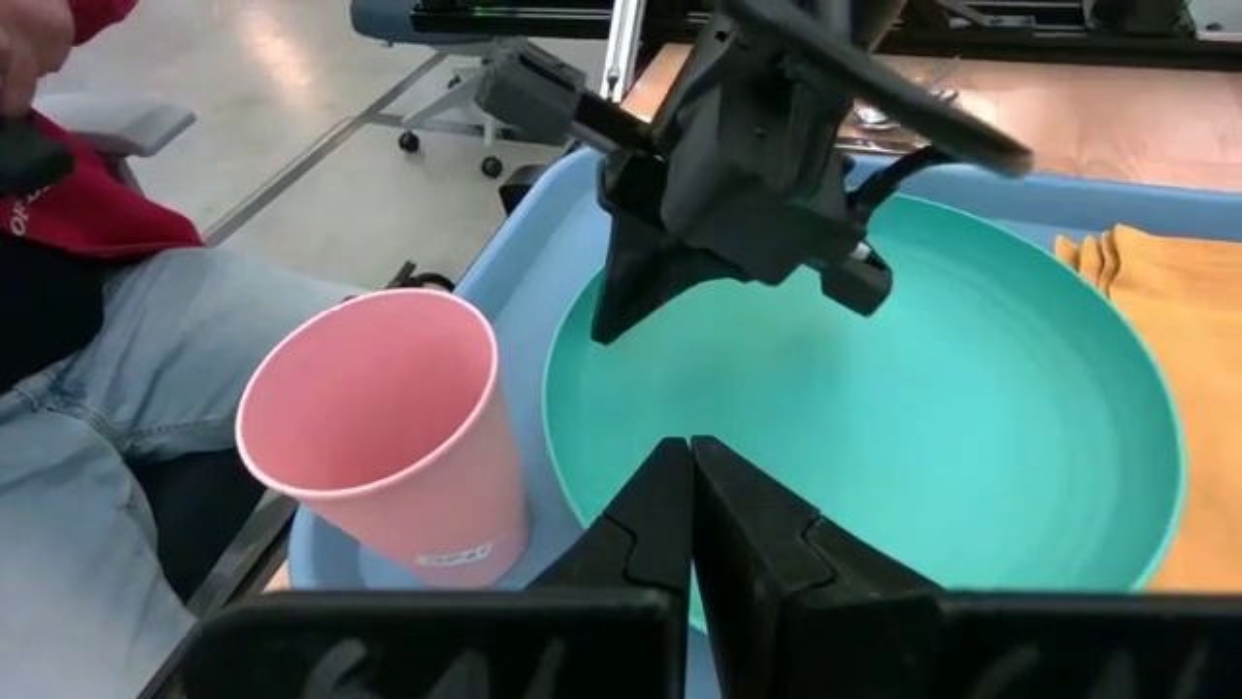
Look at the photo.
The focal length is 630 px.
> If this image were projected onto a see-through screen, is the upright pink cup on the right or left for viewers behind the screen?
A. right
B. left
A
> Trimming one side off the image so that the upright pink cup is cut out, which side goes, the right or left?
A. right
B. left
B
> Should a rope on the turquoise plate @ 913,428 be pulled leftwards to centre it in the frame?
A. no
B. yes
B
